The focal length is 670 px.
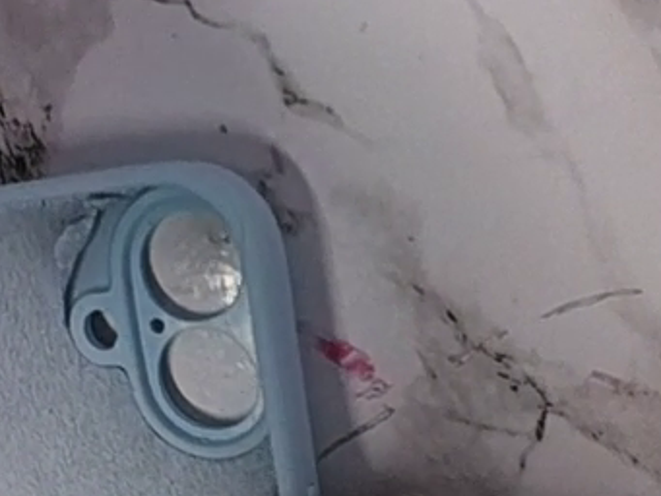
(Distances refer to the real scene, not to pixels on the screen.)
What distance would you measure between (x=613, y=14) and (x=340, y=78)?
3.9 centimetres

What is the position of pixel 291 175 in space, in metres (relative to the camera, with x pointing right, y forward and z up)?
(-0.005, 0.094, 0.010)

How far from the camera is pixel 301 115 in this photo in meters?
0.092

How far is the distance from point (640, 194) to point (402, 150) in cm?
3.3

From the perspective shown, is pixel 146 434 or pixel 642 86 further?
pixel 146 434

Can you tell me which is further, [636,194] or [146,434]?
[146,434]

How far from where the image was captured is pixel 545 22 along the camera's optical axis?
0.083 metres

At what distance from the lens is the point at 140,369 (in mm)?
102

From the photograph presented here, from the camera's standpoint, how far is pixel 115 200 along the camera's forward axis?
9.9cm

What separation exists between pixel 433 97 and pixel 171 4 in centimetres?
4.1

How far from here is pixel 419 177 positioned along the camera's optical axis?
0.090 m

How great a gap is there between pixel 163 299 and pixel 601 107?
70 millimetres

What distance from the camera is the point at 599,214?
8.5 centimetres

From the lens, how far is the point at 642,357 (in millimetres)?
87

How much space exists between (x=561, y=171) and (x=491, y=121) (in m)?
0.012

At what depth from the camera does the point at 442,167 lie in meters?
0.089

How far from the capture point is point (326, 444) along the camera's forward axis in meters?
0.100

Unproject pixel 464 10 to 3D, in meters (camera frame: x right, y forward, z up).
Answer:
(0.018, 0.085, 0.032)

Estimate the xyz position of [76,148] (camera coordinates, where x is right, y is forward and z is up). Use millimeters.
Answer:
(-41, 101, 15)

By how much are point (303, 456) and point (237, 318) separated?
0.075 feet
